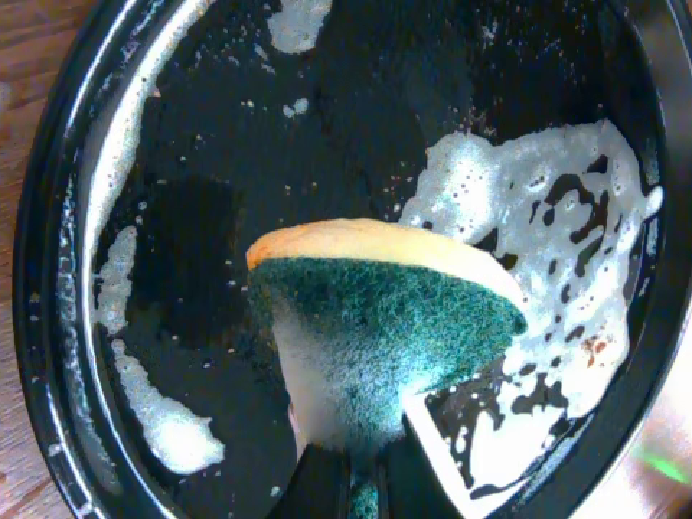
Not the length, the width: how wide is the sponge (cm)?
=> 3.8 cm
